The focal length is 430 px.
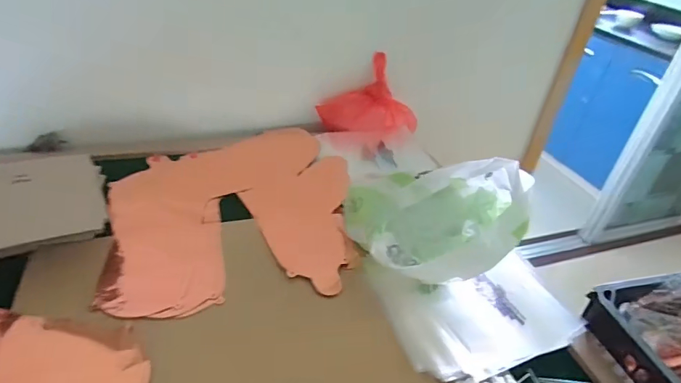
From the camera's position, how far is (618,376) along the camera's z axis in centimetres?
57.5

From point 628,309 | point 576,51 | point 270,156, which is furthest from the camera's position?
point 576,51

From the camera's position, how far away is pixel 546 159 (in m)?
2.373

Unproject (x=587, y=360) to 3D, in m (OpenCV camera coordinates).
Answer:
(0.332, 0.227, 0.582)

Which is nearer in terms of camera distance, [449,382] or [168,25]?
[449,382]

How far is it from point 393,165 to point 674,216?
204.8cm

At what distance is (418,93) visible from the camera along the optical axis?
939 millimetres

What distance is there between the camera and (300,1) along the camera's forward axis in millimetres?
908

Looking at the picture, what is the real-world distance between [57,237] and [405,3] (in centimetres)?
76.1

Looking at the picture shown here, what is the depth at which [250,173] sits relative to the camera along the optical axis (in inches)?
33.84

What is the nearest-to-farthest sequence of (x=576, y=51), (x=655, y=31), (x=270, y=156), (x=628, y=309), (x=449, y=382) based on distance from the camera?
(x=449, y=382), (x=628, y=309), (x=270, y=156), (x=576, y=51), (x=655, y=31)

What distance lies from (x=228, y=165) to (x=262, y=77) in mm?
224

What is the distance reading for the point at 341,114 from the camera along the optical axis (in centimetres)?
100.0

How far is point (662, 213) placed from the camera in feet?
7.063

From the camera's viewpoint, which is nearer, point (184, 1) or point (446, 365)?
point (446, 365)

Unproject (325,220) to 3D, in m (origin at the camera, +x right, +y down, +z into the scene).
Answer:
(-0.026, 0.052, 0.771)

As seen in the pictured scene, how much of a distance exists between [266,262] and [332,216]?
170 millimetres

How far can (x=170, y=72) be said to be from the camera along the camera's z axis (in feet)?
2.844

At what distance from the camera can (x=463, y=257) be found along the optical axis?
2.019 feet

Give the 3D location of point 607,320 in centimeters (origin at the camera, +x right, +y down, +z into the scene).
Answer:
(37.3, 18.1, 60.6)

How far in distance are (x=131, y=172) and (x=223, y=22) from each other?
1.160 ft

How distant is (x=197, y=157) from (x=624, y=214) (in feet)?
6.428

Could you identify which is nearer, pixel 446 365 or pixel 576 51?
pixel 446 365
